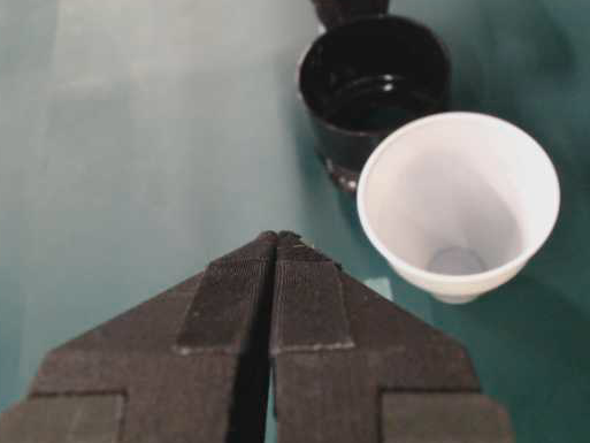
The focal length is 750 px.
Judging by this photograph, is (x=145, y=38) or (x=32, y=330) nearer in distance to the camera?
(x=32, y=330)

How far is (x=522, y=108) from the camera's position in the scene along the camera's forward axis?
0.396 meters

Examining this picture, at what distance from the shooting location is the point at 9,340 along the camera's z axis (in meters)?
0.384

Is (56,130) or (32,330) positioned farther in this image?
(56,130)

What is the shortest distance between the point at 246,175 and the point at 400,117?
8.8cm

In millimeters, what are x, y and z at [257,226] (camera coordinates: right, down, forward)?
(-20, 2, 390)

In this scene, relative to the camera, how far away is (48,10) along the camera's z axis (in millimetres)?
500

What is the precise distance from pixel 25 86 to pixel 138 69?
0.073m

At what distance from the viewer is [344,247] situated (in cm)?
37.5

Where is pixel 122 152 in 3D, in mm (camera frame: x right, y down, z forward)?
(-98, -39, 430)

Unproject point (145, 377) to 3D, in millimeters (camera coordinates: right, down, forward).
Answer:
(-16, 17, 80)

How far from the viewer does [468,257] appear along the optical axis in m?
0.361

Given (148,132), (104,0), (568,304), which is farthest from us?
(104,0)

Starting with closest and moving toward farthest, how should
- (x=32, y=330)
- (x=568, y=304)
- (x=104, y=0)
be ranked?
(x=568, y=304), (x=32, y=330), (x=104, y=0)

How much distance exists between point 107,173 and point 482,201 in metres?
0.210

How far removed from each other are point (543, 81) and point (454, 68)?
4.8 cm

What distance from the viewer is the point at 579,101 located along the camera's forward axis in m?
0.392

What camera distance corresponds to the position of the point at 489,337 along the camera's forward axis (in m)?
0.339

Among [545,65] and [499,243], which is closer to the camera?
[499,243]

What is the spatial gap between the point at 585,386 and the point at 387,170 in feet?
0.419

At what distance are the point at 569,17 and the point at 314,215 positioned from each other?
0.608 ft

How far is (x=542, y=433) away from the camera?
0.315 m

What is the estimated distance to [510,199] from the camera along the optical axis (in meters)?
0.325
